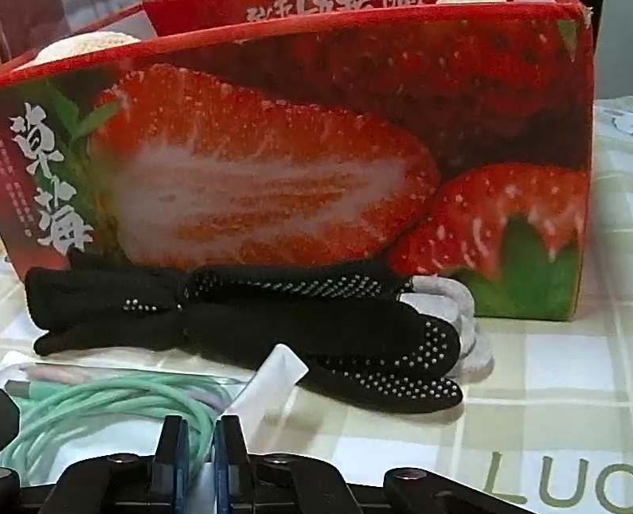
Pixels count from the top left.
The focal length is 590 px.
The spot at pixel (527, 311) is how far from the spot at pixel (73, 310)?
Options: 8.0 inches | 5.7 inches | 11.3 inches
8.0 inches
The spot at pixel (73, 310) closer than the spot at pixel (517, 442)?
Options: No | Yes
No
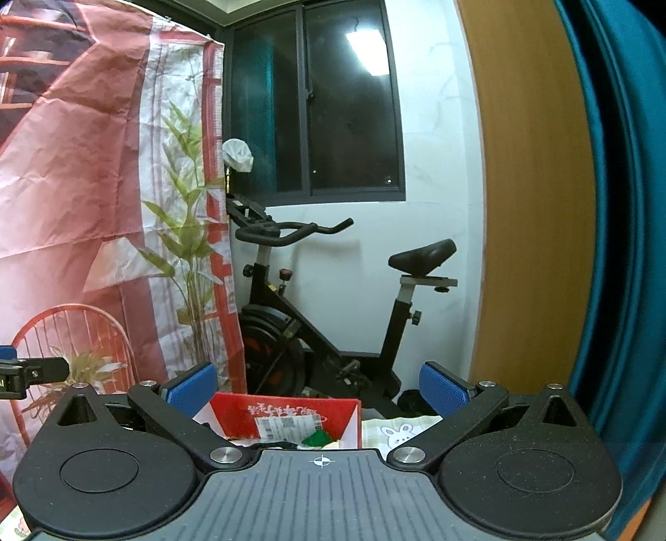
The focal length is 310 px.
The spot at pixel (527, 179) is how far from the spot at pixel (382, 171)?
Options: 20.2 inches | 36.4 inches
36.4 inches
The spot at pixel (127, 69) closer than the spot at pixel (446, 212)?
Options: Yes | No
Yes
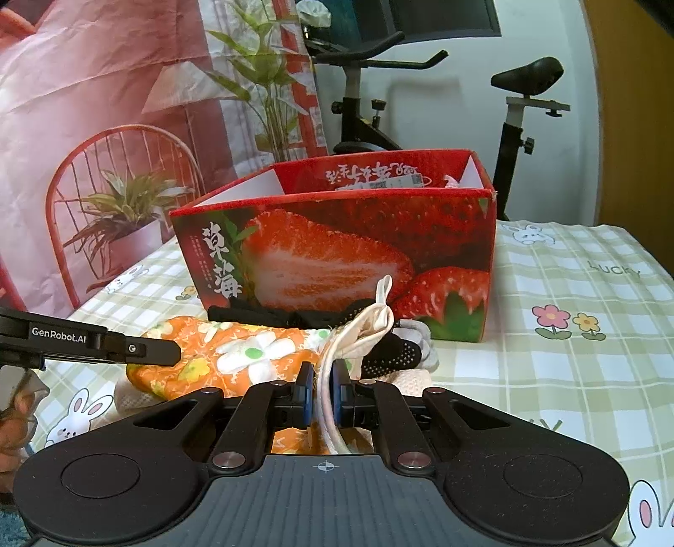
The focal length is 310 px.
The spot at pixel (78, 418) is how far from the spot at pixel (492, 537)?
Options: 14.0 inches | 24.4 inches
14.0 inches
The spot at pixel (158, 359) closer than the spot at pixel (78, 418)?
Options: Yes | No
Yes
